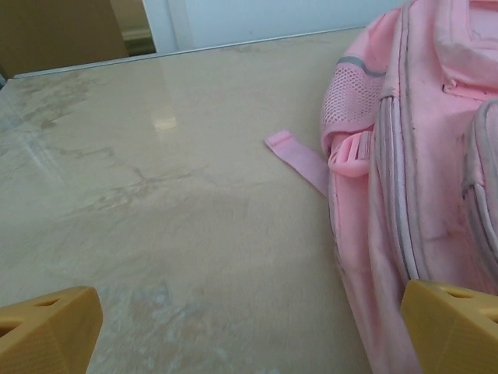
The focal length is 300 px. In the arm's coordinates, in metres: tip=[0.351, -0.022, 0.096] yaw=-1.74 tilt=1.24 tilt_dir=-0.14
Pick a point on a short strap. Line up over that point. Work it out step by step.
Short strap: at (299, 160)
Spot straight below the gripper: (260, 368)
Offset right in the picture: about 0.037 m
Offset up in the picture: about 0.151 m
Picture right, in the arm's axes = (cos(yaw), sin(yaw)) = (cos(-1.74), sin(-1.74)) = (-0.168, -0.986)
Picture up, in the arm's axes = (-sin(yaw), cos(yaw)) = (0.986, -0.168)
Move = offset right * picture right + offset up * picture up = 0.037 * (-0.168, -0.986) + 0.151 * (0.986, -0.168) = (0.143, -0.062) m
Target = tip + move = (0.351, -0.022) + (0.143, -0.062) = (0.494, -0.084) m
Distance to move = sqrt(0.143^2 + (-0.062)^2) = 0.156 m
Lined up before moving (within 0.02 m)? 0.156 >= 0.02, so no
